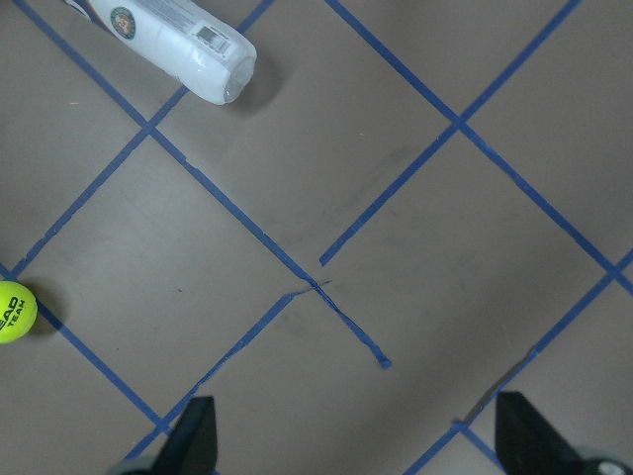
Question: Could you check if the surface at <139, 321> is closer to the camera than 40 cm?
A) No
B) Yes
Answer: A)

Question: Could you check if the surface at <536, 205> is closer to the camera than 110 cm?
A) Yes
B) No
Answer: A)

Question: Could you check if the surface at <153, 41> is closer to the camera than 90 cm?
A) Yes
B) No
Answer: A)

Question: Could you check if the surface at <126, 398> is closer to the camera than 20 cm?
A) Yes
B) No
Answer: B)

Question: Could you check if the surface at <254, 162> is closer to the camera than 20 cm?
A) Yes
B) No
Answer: B)

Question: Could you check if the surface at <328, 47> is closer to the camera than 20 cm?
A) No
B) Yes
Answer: A)

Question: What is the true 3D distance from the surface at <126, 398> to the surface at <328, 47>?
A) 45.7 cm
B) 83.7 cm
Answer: A)

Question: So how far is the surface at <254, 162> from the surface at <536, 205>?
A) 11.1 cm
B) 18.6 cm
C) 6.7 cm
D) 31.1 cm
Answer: D)

